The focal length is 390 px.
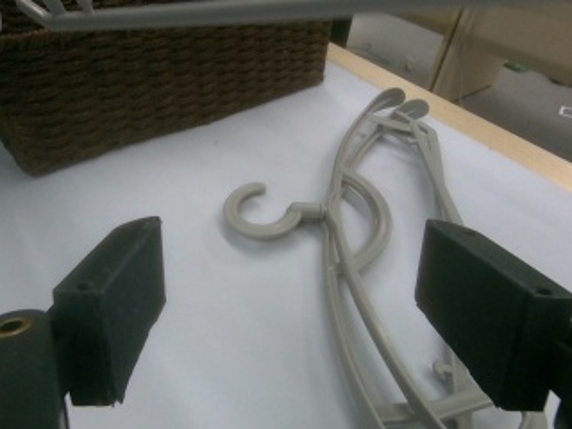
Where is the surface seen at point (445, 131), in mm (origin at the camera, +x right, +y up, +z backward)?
(182, 95, -460)

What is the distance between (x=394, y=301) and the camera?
0.285 m

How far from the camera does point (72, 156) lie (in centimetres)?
34.9

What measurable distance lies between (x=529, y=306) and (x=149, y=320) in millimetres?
78

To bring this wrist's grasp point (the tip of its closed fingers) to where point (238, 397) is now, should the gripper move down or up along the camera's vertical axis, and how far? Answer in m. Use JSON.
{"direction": "down", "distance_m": 0.099}

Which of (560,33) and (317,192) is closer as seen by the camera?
(317,192)

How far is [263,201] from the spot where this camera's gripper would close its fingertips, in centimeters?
23.8

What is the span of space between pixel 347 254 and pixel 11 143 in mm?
299

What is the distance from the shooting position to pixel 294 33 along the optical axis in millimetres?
441

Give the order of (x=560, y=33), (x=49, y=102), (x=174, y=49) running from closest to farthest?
(x=49, y=102), (x=174, y=49), (x=560, y=33)

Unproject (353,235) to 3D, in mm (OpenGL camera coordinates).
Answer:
(55, -17, -328)

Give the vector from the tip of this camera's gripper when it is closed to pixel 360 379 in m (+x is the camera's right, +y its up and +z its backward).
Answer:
(0.043, -0.087, -0.116)

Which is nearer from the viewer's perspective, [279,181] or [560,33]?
[279,181]

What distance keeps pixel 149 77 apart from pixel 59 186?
130 millimetres

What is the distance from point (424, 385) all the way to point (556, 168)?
345mm

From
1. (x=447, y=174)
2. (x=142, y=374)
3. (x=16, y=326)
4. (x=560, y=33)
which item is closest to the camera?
(x=16, y=326)

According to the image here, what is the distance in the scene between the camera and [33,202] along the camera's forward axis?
0.317m

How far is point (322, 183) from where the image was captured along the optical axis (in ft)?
1.229

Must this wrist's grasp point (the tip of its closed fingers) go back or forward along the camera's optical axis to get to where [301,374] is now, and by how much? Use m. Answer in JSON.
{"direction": "forward", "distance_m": 0.126}

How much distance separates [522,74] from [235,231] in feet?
8.037

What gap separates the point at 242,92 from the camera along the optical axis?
438 millimetres

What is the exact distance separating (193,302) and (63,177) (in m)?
0.188

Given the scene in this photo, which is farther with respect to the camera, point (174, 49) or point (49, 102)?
point (174, 49)

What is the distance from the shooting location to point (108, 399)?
0.069 m

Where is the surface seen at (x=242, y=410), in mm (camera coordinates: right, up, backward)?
(-25, -112, -220)

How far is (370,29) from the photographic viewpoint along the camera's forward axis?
7.702 feet

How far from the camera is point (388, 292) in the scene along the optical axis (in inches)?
11.43
